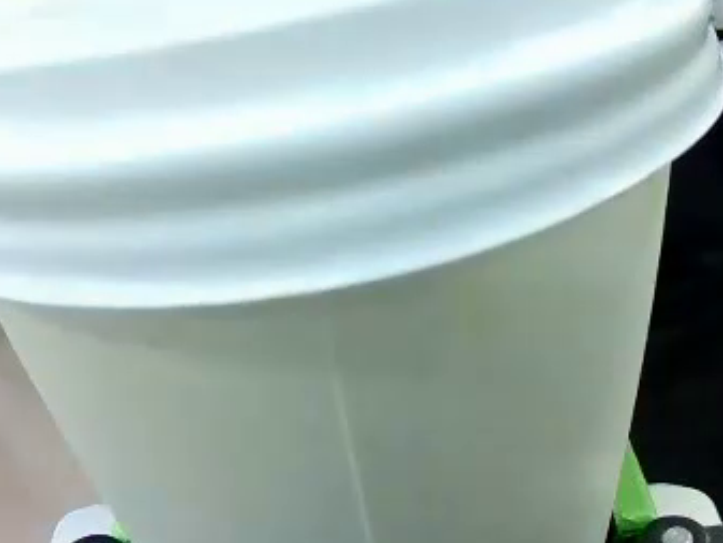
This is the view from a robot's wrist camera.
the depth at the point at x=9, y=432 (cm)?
34.3 cm
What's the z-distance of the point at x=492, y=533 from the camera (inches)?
3.2 in
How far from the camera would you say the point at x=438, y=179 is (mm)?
54 mm
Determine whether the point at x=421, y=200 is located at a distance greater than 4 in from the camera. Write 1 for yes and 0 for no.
0
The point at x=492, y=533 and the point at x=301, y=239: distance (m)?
0.045 m
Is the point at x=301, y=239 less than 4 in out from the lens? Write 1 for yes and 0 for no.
1
